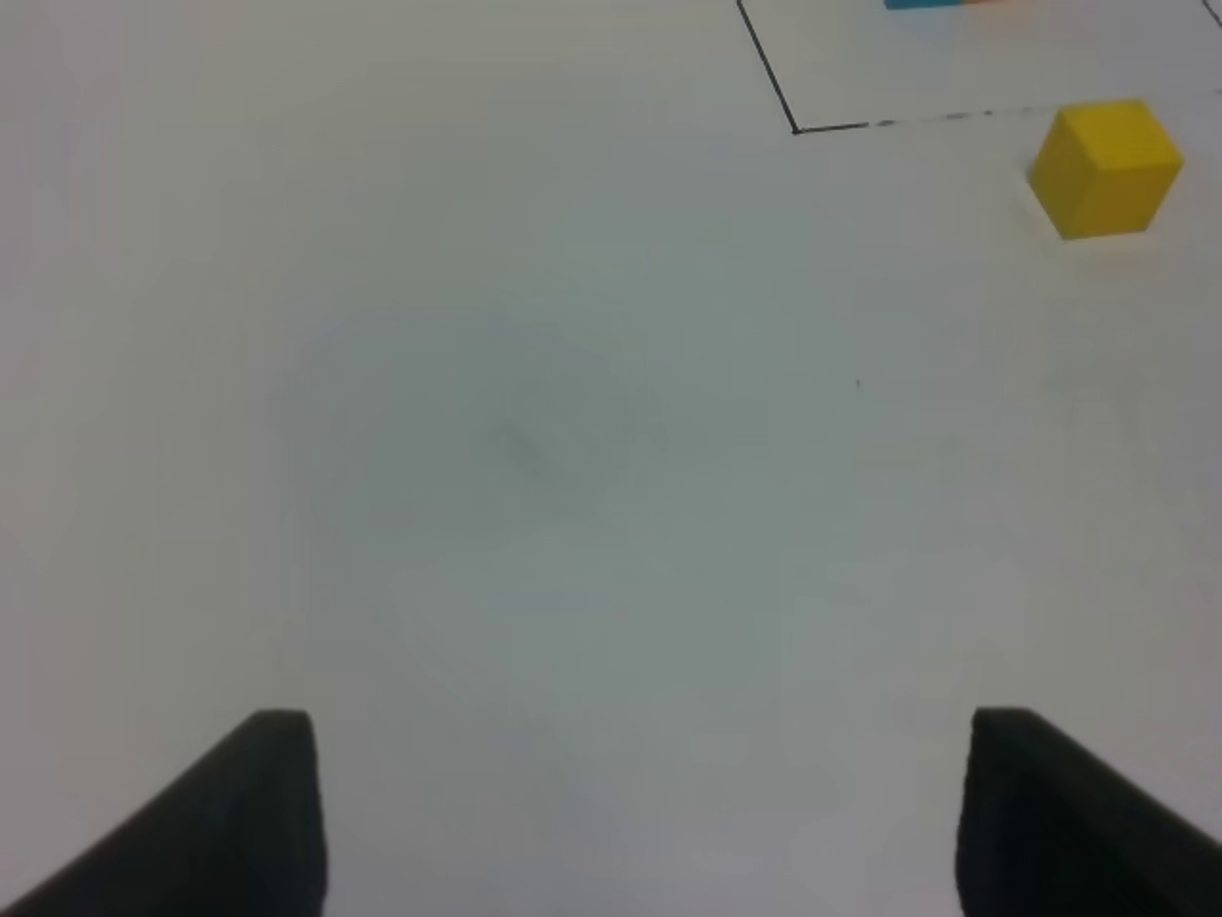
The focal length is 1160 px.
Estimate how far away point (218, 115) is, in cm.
50.9
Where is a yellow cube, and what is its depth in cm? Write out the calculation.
Pixel: (1106, 170)
Edge pixels: (1027, 177), (1183, 161)
Size in the image = √((1183 − 1027)² + (177 − 161)²) = 157 px
Actual size ≈ 6.1 cm
Depth = focal length × actual size / size in the image = 1160 × 6.1 / 157 = 45.1 cm
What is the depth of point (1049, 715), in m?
0.36
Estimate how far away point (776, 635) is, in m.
0.38
